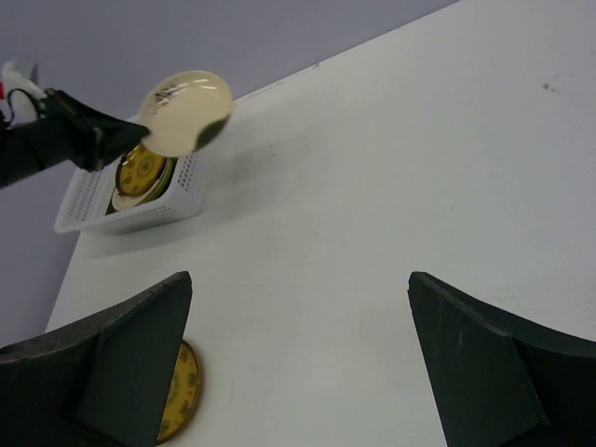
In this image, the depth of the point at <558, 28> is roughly 50.5 centimeters.
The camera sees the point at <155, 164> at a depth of 75.3 centimeters.
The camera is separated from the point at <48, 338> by 8.4 centimeters.
